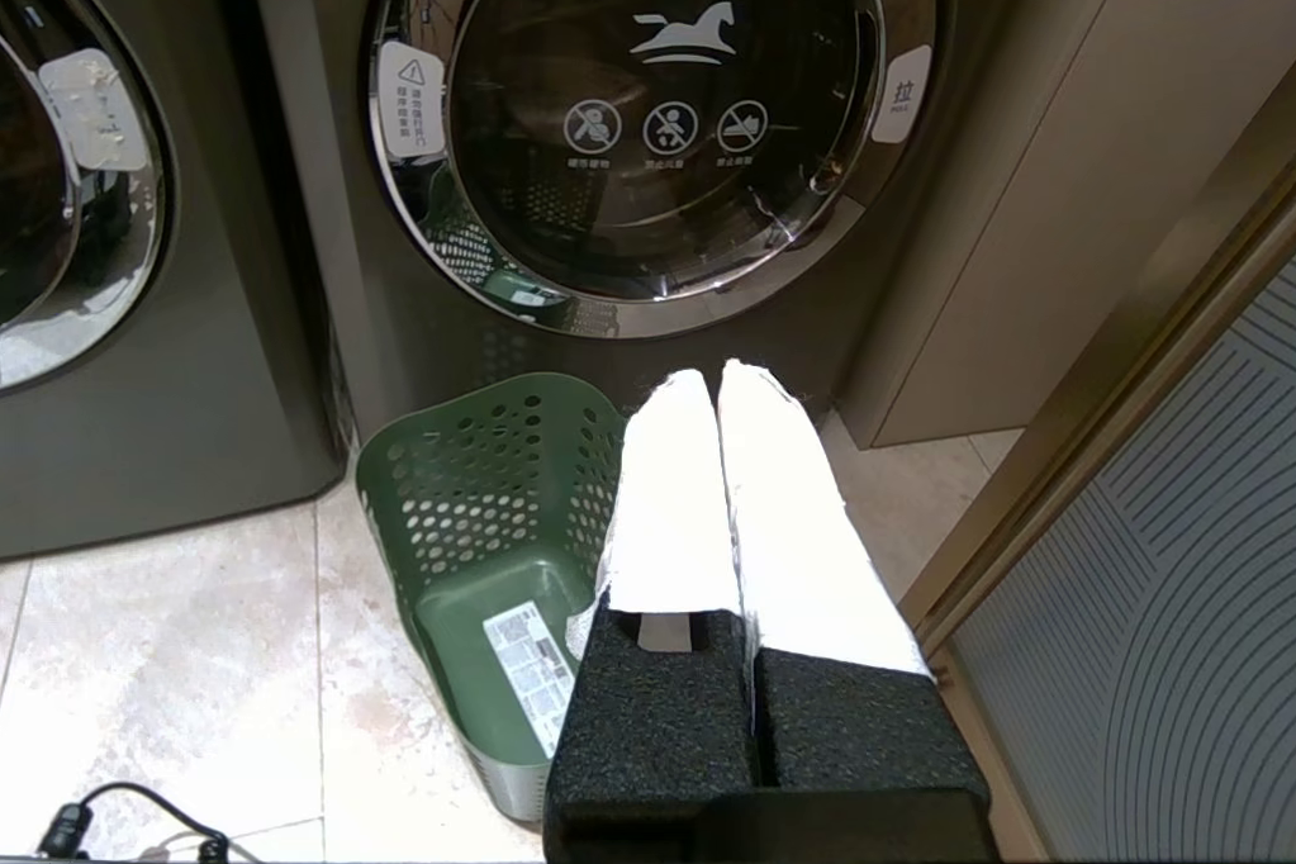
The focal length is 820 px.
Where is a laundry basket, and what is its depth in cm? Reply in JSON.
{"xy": [488, 473], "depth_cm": 94.0}
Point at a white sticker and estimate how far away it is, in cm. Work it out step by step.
Location: (409, 67)
Edge pixels: (410, 45), (412, 156)
Span in the image = √((412 - 410)² + (156 - 45)²) = 111 px
True span ≈ 9.1 cm
Depth = focal length × true span / span in the image = 820 × 9.1 / 111 = 67.2 cm
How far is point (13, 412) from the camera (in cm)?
82.4
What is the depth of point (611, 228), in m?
0.823
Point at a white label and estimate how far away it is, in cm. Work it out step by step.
Location: (911, 67)
Edge pixels: (890, 142), (913, 50)
Span in the image = √((913 - 890)² + (142 - 50)²) = 95 px
True span ≈ 8.7 cm
Depth = focal length × true span / span in the image = 820 × 8.7 / 95 = 75.1 cm
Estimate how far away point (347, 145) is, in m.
0.698
